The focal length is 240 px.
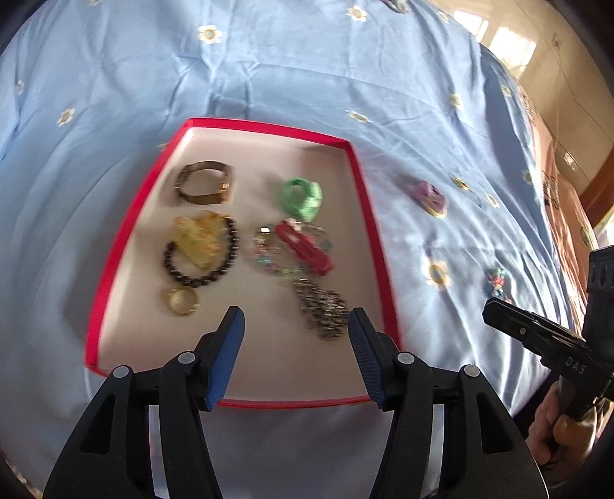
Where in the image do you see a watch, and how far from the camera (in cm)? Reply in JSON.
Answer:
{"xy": [205, 187], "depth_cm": 21.7}

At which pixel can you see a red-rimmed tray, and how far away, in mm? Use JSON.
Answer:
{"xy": [369, 215], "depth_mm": 214}

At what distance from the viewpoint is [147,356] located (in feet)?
0.42

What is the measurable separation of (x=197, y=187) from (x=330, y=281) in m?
0.15

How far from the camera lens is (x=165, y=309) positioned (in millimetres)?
149

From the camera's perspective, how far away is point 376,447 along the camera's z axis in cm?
11.8

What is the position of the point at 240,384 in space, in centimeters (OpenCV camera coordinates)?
(-3.6, 8.7, 13.6)

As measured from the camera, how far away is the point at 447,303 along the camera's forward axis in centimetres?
20.2

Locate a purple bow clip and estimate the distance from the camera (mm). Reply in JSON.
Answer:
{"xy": [429, 197], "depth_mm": 267}

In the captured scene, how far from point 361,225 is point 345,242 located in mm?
26

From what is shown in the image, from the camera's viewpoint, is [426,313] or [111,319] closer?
[111,319]

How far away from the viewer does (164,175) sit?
0.20m

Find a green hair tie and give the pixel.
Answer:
(302, 195)

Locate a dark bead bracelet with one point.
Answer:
(232,246)

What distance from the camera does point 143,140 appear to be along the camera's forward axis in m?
0.25

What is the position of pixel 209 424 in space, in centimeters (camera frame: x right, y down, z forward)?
(-5.6, 11.1, 11.6)

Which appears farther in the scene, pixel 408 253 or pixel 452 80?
pixel 452 80

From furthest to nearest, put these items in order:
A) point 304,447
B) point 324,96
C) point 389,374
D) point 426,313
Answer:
point 324,96, point 426,313, point 304,447, point 389,374

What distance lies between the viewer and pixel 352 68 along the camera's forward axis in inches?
14.60

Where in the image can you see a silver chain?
[320, 306]

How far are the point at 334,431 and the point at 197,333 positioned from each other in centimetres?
11.6

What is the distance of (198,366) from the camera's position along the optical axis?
71mm

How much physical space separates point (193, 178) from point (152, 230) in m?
0.07
